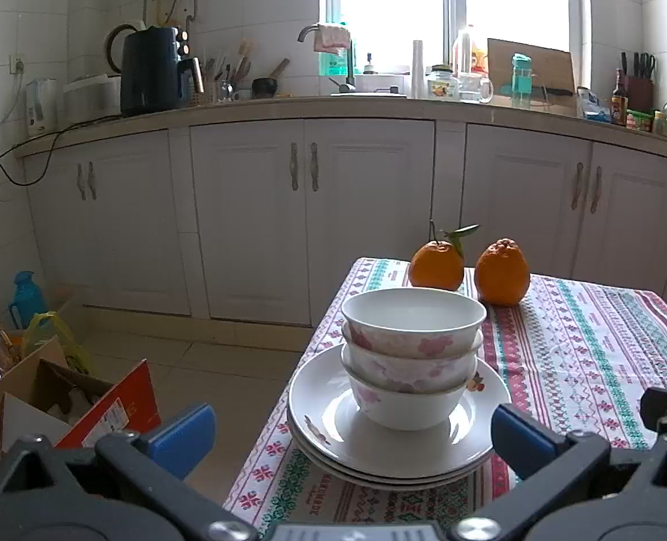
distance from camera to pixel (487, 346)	0.470m
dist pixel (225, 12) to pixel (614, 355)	1.787m
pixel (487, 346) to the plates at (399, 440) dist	0.211m
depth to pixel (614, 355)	0.442m
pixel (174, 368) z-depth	1.382m
